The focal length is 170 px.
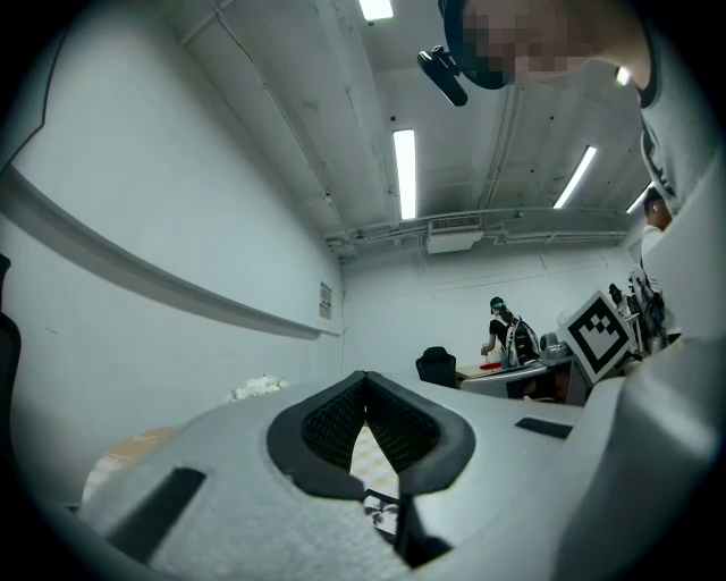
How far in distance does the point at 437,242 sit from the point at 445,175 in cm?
111.2

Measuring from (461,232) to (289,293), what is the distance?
280.8 centimetres

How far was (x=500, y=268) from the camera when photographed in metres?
2.862

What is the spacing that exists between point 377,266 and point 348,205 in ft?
4.436

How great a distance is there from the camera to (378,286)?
333.5cm

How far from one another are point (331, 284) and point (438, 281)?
6.532 feet

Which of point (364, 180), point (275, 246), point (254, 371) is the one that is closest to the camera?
point (254, 371)

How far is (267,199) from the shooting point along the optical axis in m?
1.555

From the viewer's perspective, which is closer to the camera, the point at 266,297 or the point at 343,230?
the point at 266,297

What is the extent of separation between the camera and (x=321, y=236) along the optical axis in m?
2.785

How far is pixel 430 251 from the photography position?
121.10 inches

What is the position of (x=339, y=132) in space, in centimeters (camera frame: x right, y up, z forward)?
(-26.8, 177.0, 153.1)

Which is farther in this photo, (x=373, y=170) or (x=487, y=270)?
(x=487, y=270)

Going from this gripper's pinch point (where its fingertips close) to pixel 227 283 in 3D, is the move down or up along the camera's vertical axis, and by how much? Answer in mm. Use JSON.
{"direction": "up", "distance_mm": 92}

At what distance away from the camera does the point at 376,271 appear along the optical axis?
3441 mm

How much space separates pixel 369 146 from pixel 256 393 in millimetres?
2423

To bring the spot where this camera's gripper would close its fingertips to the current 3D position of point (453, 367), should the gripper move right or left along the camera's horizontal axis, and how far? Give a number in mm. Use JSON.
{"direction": "right", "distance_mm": 1146}

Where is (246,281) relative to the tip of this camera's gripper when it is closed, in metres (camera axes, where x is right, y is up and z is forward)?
(-0.985, 0.106, 1.163)

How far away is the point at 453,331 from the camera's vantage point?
2.760 metres

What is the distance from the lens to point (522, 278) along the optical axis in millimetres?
2689

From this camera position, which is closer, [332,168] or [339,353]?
[332,168]

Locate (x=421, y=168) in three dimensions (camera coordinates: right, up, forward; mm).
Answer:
(827, 1713, 2085)

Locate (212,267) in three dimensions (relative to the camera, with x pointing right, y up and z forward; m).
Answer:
(-1.058, 0.148, 0.970)

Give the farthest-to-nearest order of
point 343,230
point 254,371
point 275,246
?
1. point 343,230
2. point 275,246
3. point 254,371

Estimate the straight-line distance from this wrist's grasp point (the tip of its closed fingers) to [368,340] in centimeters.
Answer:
306.1

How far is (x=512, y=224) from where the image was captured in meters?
2.713

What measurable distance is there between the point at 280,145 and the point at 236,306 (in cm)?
172.8
